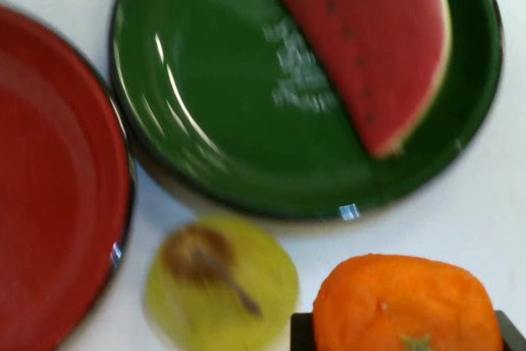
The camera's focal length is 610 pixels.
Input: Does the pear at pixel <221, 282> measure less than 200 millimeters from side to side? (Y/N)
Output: Y
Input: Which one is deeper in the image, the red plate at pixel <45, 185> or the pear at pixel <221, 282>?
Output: The red plate
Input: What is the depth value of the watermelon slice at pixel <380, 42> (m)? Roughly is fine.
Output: About 0.35 meters
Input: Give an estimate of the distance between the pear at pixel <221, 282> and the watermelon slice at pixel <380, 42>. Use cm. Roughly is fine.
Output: About 17 centimeters
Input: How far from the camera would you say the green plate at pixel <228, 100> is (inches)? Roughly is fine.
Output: About 15 inches
